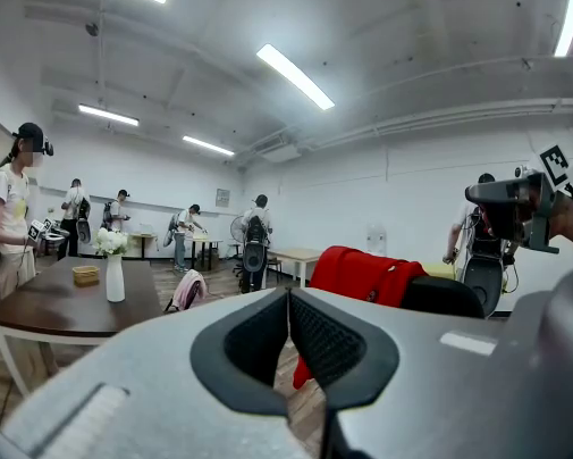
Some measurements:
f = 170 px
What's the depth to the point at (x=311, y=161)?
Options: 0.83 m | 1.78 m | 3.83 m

3.83 m

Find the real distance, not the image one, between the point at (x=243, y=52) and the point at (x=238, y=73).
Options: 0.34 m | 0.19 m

0.34 m

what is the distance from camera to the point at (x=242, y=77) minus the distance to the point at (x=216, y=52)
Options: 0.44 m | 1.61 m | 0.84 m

0.44 m

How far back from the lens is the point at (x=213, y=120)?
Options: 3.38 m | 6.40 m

3.38 m

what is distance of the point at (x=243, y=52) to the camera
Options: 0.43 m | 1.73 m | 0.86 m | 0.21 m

1.73 m

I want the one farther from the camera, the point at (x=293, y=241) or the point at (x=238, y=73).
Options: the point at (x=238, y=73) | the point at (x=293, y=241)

the point at (x=293, y=241)

